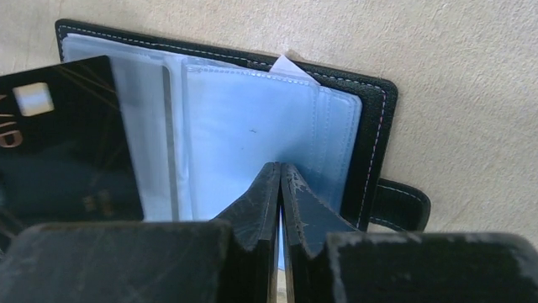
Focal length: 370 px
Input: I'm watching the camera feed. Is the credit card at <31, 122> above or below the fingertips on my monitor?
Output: Above.
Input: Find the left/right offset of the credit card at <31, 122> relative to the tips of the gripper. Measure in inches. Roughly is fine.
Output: Left by 3 in.
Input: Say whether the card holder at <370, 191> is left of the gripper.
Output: No.
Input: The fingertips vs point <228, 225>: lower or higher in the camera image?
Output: Higher.
